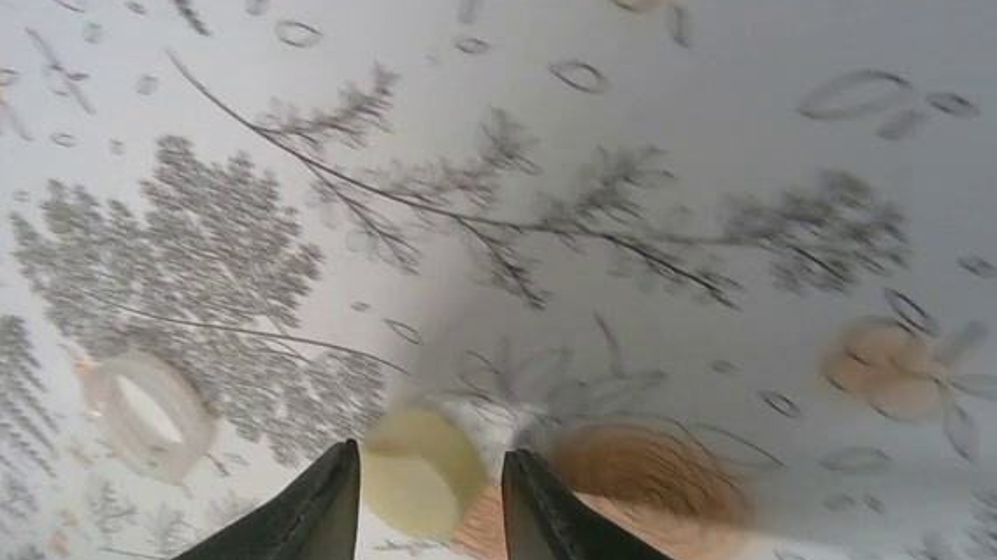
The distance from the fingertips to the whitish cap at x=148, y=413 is 11.1 cm.
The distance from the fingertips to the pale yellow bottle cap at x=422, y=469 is 0.7 cm.
